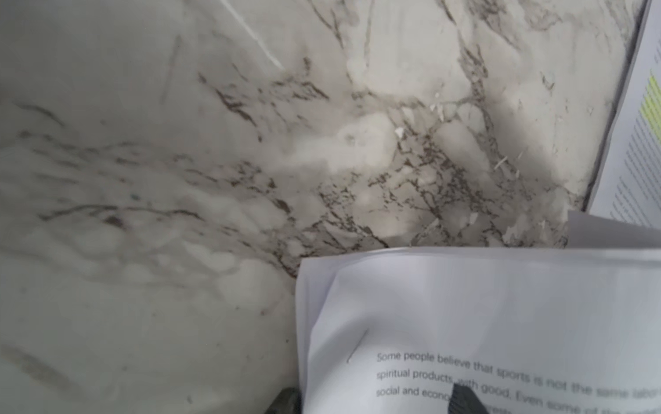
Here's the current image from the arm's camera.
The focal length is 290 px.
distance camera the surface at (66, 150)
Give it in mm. 75 mm.
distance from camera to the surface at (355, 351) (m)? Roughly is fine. 0.10 m.
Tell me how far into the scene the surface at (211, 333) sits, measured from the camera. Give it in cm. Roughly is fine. 9 cm.
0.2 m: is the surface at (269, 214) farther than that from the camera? No.
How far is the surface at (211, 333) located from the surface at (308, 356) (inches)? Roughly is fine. 1 in.
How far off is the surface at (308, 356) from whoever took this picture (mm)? 93 mm.
